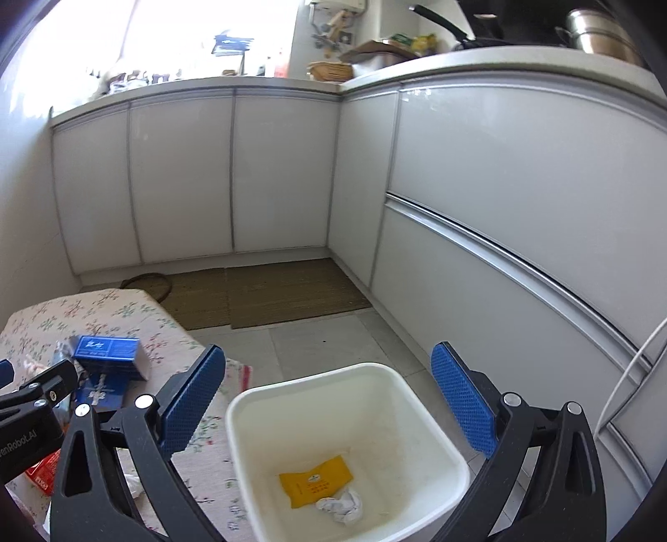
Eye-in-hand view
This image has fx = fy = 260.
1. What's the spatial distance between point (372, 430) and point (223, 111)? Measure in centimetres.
Around 98.6 cm, point to point.
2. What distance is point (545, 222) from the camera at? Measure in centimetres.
Depth: 27.8 cm.
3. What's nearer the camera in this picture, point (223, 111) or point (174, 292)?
Closer: point (223, 111)
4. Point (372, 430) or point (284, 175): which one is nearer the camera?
Point (372, 430) is closest.
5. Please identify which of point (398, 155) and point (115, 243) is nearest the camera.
That would be point (398, 155).
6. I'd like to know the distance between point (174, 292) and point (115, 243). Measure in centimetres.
It comes to 33.5 cm.
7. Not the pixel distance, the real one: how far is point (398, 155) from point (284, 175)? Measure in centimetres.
Approximately 47.3 cm.
